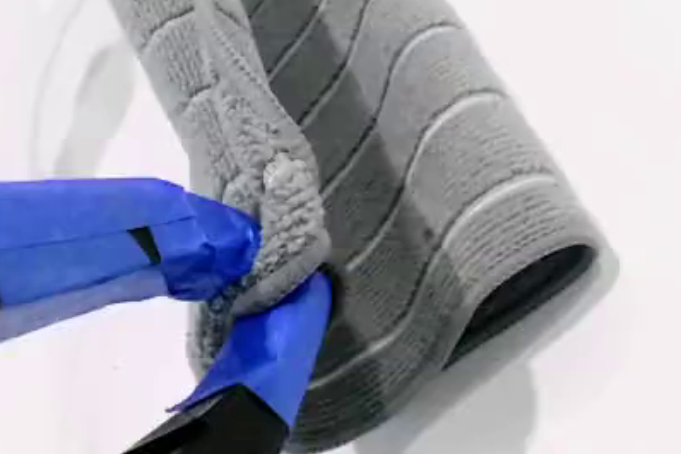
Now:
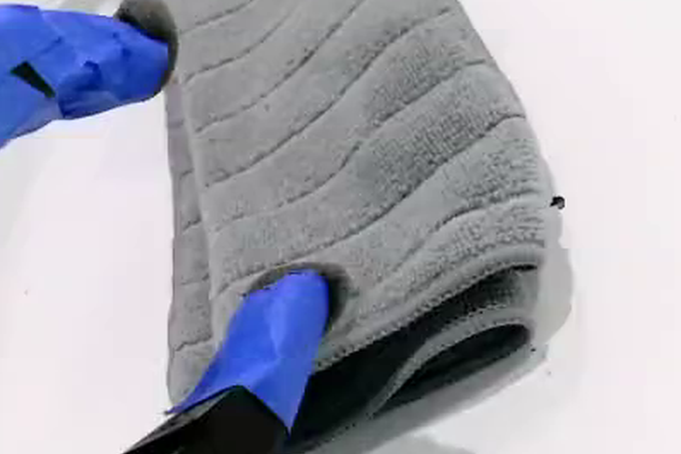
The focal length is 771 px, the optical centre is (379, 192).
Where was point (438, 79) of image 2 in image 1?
moved
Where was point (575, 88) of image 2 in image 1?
out of view
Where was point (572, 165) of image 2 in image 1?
out of view
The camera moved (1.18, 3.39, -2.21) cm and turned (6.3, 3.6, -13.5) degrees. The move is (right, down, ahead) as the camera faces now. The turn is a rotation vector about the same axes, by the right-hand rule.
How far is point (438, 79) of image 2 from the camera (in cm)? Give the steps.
Same point in image 1: it moved, so can't triangulate
Estimated depth: about 15.8 cm
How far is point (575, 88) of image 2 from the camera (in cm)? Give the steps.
Same point in image 1: out of view, so can't triangulate
Estimated depth: about 17.1 cm
